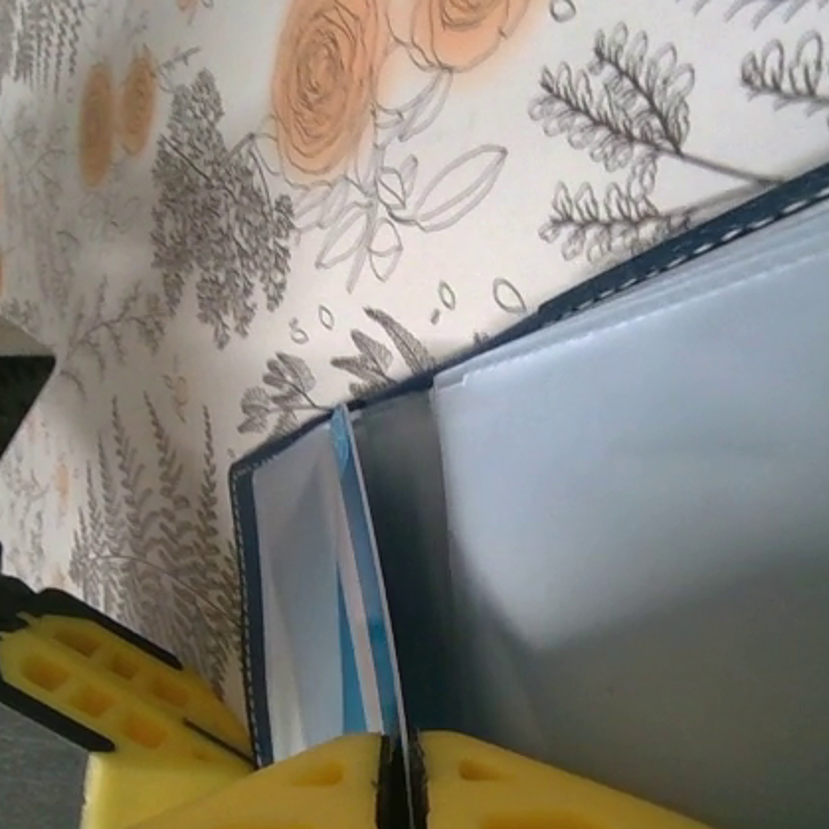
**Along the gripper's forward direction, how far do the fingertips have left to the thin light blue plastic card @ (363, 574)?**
About 2.8 cm.

